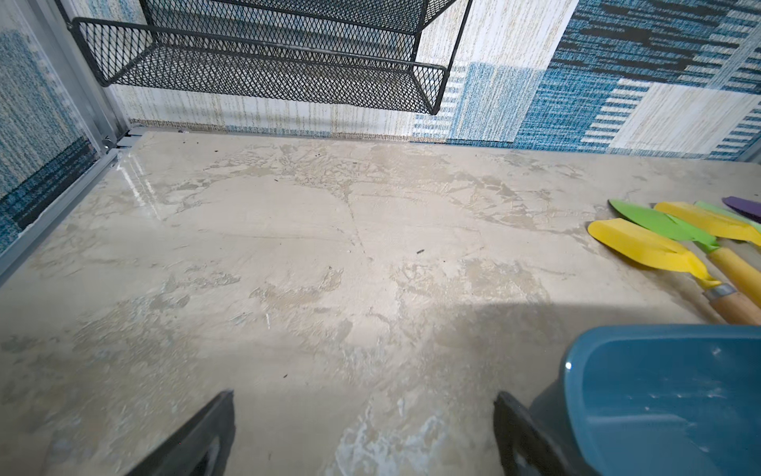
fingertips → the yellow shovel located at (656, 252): 33 cm.
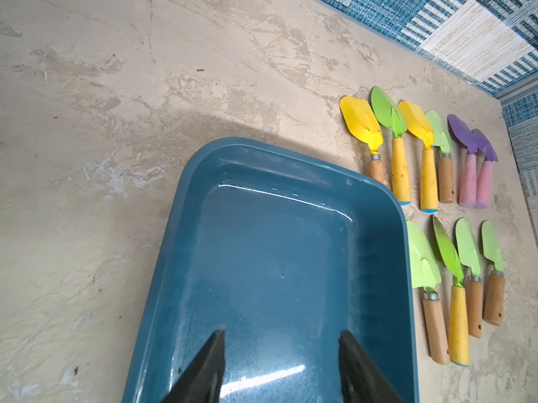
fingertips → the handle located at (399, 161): 32 cm.
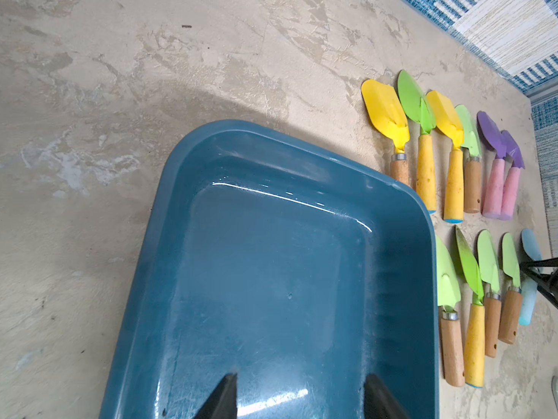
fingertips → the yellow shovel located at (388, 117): 29 cm.
